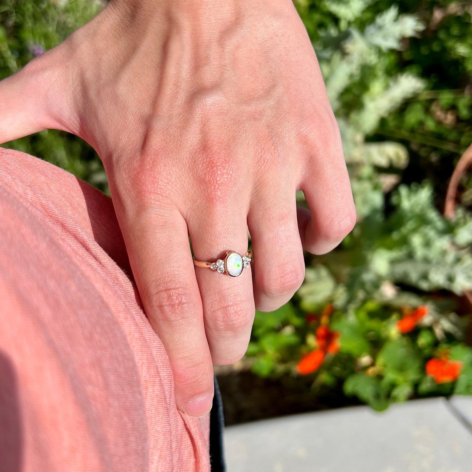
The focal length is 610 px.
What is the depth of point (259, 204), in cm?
21.2
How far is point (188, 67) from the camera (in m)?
0.225
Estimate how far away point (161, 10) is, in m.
0.228
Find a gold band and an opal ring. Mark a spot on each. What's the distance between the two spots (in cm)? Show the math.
Gold band: at (210, 262), depth ≈ 20.8 cm
Opal ring: at (227, 263), depth ≈ 20.7 cm
Gap in the image plane ≈ 0.6 cm
Depth gap = 20.8 - 20.7 = 0.1 cm
Straight-line distance = √(gap in the image plane² + depth gap²) = √(0.6² + 0.1²) = 0.6 cm
